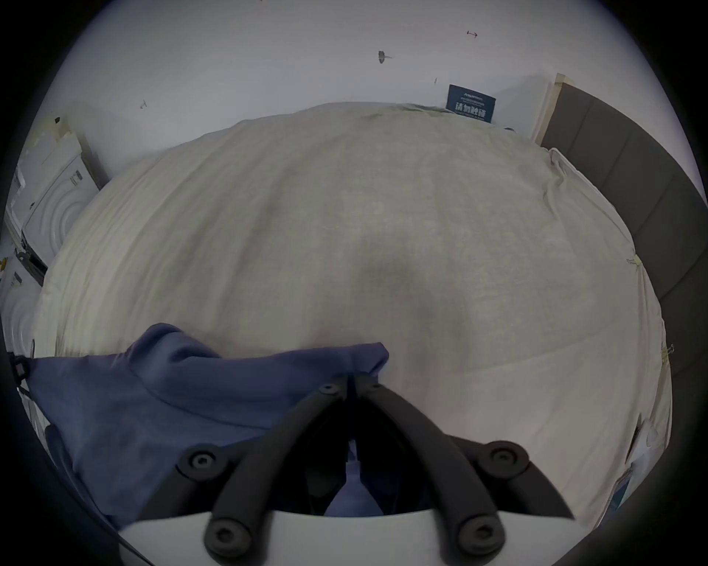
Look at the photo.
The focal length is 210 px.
Prompt: Camera-to-surface at (204, 186) range? In cm, please.
Response: Approx. 25.2 centimeters.

Prompt: What distance separates the surface at (358, 140) from the camera? In cm, please.
Response: Approx. 29.7 centimeters.

Prompt: What's the distance between the surface at (404, 360) and the surface at (388, 233)? In cm, please.
Response: Approx. 11.0 centimeters.

Prompt: Judging from the image, how far is the surface at (204, 186) from the surface at (358, 140)? In cm, please.
Response: Approx. 26.1 centimeters.

Prompt: In this image, which is closer: the surface at (268, 202) or the surface at (285, 300)?
Response: The surface at (285, 300).

Prompt: What distance separates the surface at (404, 360) from the camera? In cm, please.
Response: Approx. 13.1 centimeters.

Prompt: Estimate how far from the lens the surface at (228, 311) is. In cm, please.
Response: Approx. 14.9 centimeters.

Prompt: What distance is the surface at (388, 233) from the camera at? In cm, please.
Response: Approx. 18.5 centimeters.

